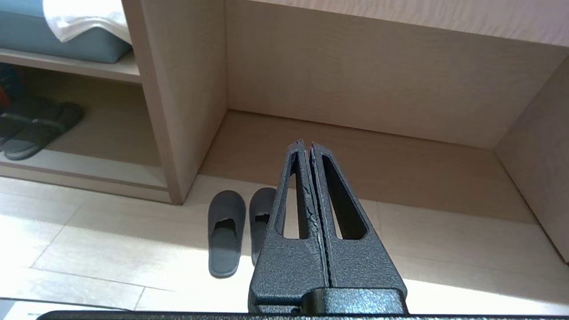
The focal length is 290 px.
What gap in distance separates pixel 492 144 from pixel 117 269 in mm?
1420

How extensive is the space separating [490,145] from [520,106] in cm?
19.3

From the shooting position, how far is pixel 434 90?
106.8 centimetres

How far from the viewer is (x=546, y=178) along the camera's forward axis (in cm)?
95.0

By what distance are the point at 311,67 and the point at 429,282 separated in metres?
0.793

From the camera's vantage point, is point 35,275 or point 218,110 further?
point 218,110

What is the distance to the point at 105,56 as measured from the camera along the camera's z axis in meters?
0.596

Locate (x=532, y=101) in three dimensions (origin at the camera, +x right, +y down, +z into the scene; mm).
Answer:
(905, -219, 1042)

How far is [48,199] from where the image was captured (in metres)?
0.840

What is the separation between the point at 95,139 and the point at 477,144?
145.5 cm

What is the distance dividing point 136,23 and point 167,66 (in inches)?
4.64

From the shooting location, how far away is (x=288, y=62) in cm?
106.3

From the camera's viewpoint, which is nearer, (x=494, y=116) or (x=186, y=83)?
(x=186, y=83)

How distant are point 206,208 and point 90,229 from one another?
0.313 m

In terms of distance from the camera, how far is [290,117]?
122.8 centimetres

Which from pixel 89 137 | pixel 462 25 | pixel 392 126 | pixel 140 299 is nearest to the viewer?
pixel 462 25

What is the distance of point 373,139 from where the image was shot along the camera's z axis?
119.0 cm

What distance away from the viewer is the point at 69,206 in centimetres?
83.1

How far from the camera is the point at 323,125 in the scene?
122.6cm

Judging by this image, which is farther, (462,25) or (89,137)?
(89,137)

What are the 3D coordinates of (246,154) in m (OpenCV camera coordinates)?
(-0.144, -0.023, 1.058)

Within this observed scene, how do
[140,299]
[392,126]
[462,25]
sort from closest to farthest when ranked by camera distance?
1. [462,25]
2. [140,299]
3. [392,126]

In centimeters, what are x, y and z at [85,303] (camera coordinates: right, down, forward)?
(-45.0, 32.2, 63.8)
